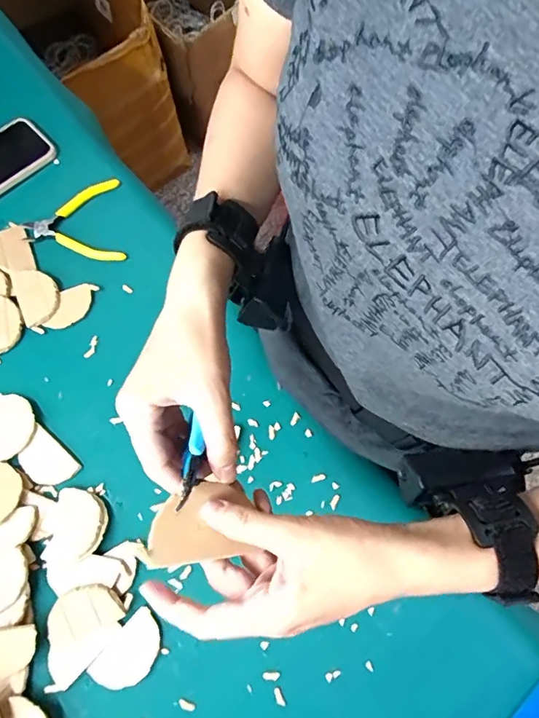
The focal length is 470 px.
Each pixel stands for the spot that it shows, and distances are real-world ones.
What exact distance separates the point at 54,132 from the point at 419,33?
36.53 inches

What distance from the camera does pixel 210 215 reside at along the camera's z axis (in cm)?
29.6

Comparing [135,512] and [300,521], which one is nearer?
[300,521]

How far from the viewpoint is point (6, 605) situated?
42.8 centimetres

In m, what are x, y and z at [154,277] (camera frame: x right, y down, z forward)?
(-0.135, -0.095, 0.551)

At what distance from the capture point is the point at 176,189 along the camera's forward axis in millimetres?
1418

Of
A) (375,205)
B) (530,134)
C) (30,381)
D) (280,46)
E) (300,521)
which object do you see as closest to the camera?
(530,134)

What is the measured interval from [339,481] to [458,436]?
0.177 m

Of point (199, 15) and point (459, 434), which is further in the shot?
point (199, 15)

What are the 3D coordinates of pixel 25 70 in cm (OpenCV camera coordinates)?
(-41.9, -49.5, 80.6)

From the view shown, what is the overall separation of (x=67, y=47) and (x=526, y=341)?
1.614 meters

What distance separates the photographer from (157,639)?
0.437 meters

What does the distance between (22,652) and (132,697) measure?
105 mm

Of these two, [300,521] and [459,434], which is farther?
[459,434]

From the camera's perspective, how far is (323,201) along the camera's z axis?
213 millimetres

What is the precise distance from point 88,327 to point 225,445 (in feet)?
1.079

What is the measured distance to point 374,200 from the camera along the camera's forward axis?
19.8cm

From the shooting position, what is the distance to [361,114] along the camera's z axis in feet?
0.605

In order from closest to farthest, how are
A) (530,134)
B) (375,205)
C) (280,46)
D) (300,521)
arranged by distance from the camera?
(530,134)
(375,205)
(300,521)
(280,46)

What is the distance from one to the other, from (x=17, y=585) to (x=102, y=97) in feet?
3.217

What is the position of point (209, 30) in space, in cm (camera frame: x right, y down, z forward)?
(-14.6, -79.9, 114.4)

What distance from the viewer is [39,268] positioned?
1.786ft

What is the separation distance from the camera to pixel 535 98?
144mm
